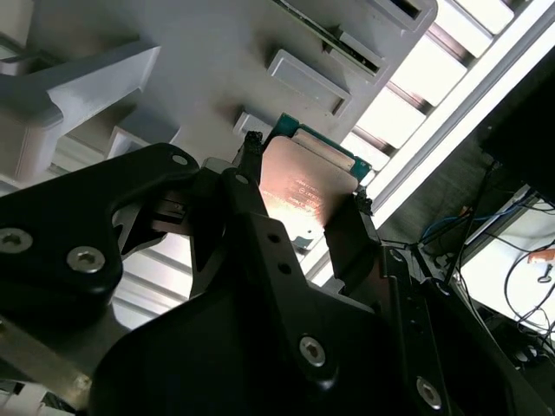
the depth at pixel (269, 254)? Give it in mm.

79 mm

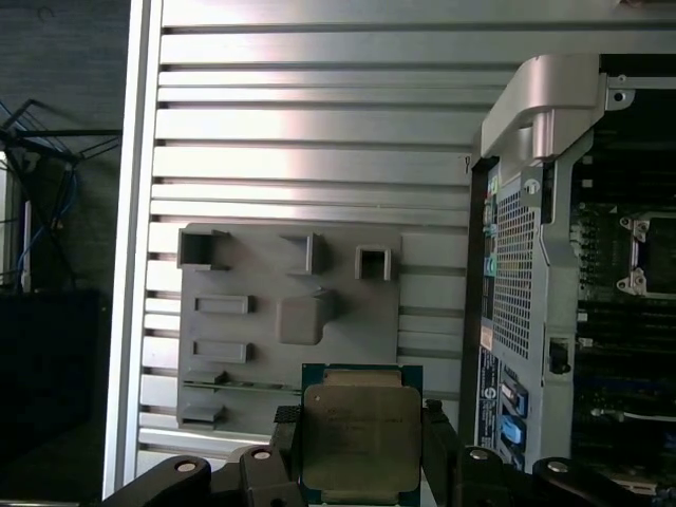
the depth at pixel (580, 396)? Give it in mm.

322 mm

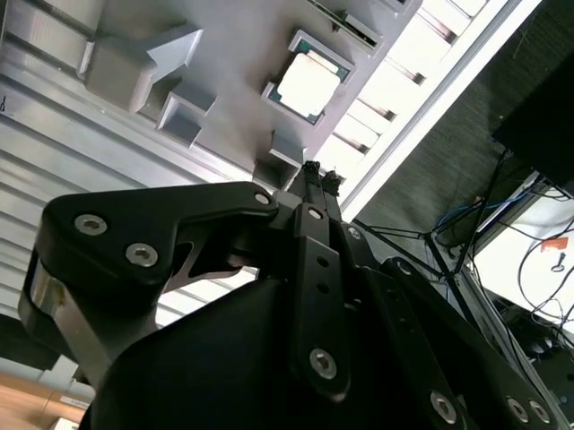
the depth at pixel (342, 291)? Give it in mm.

86 mm

